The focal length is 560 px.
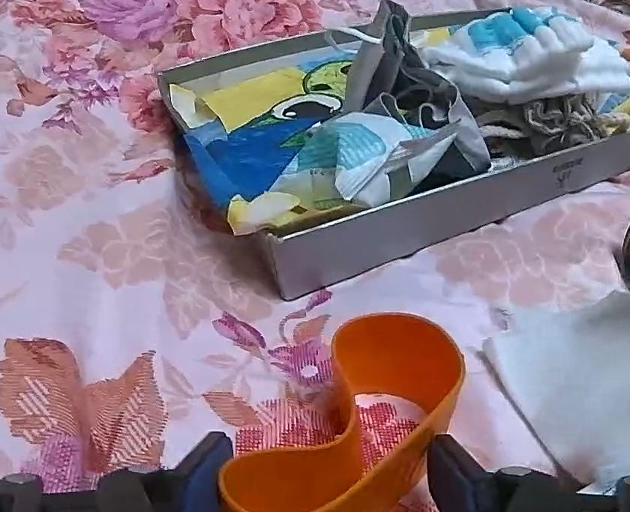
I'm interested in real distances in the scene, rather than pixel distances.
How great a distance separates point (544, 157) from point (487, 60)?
0.063m

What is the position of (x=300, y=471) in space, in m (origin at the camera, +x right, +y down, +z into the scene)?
(-0.004, 0.054, 0.134)

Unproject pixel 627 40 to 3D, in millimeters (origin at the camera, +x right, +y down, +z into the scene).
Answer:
(293, -214, 449)

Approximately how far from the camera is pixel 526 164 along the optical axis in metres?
0.268

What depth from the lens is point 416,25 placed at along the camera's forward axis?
48.4 cm

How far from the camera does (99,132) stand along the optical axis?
35.9 cm

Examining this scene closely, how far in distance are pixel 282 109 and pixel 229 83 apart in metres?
0.060

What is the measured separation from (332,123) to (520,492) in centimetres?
21.2

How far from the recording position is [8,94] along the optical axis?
34.9 centimetres

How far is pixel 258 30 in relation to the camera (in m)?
0.489

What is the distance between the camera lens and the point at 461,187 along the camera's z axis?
0.257 metres

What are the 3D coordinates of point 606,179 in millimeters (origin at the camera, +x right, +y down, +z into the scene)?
(175, -50, 307)

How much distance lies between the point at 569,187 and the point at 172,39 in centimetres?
34.7

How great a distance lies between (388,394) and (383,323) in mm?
29

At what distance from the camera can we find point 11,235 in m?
0.230

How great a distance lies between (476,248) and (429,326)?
0.101 m

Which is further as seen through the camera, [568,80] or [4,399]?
[568,80]

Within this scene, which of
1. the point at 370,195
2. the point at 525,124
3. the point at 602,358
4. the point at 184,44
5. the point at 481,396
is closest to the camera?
the point at 602,358

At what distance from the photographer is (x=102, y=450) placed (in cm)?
16.0

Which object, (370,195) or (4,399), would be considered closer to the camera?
(4,399)

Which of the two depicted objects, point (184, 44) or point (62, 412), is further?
point (184, 44)

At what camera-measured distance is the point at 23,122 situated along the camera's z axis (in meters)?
0.334

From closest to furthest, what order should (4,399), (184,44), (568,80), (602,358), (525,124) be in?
(4,399) → (602,358) → (568,80) → (525,124) → (184,44)
